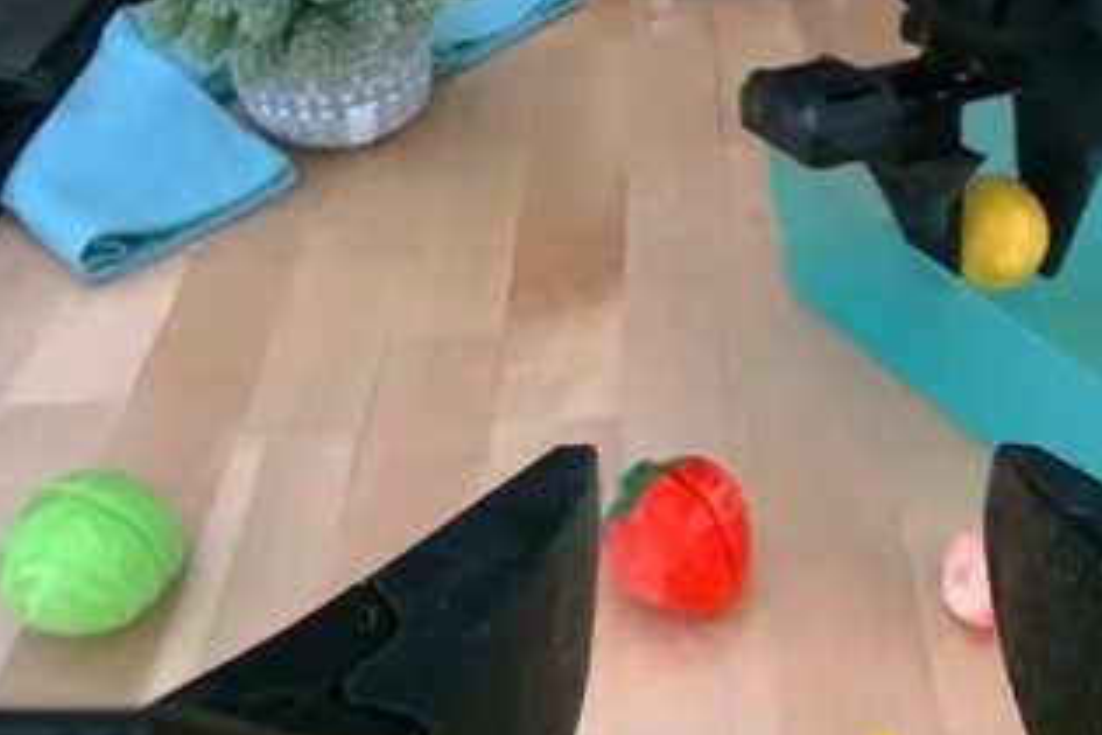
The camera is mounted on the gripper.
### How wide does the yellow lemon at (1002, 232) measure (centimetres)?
Approximately 3.2 cm

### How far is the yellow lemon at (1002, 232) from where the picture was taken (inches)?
Approximately 16.1 in

